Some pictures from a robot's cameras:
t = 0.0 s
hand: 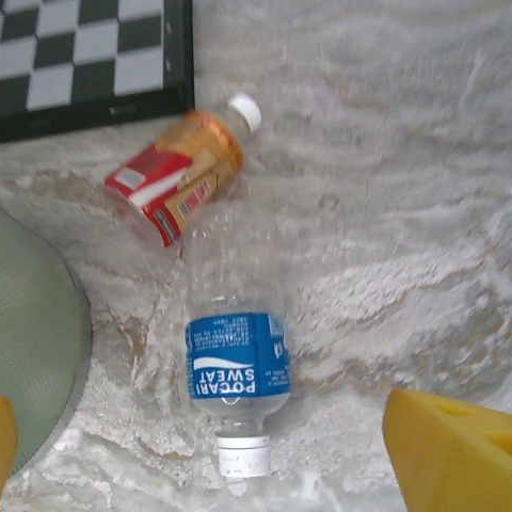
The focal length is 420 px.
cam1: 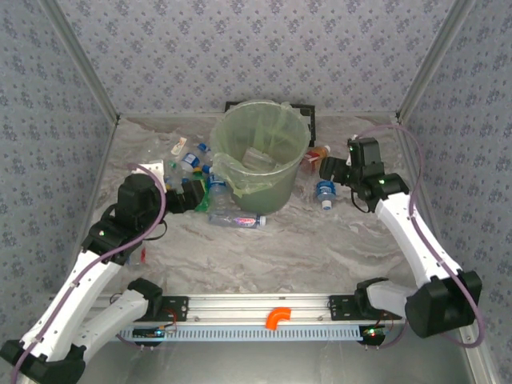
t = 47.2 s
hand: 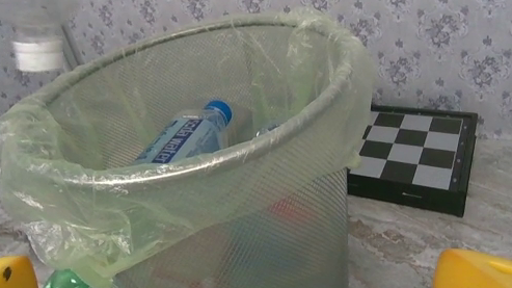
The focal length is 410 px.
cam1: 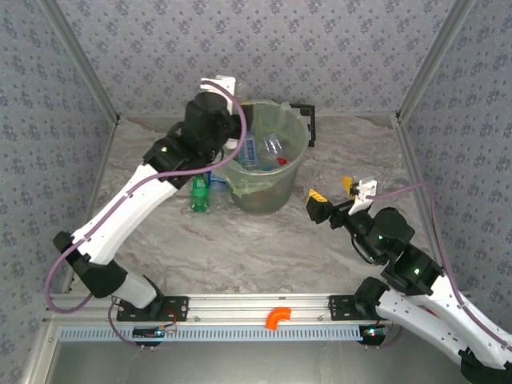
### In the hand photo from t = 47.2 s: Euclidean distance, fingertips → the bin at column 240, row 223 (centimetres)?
About 15.8 centimetres.

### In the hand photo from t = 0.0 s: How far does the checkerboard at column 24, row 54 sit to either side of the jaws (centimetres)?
That's 15.5 centimetres to the left.

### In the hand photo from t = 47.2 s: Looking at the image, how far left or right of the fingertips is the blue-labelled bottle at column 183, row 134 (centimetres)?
4.5 centimetres to the left or so.

